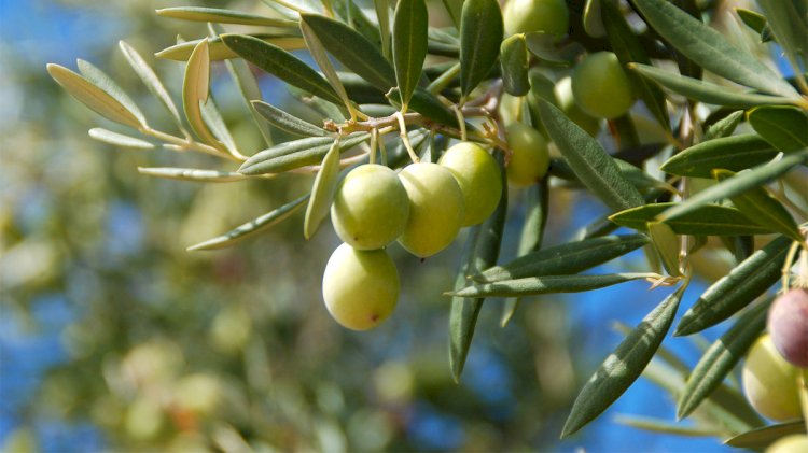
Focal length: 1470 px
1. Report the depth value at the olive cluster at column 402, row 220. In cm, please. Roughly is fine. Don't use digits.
thirty-three centimetres
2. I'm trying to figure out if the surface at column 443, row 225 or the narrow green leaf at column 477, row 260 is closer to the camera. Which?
the surface at column 443, row 225
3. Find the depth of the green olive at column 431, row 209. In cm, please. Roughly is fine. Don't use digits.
thirty-three centimetres
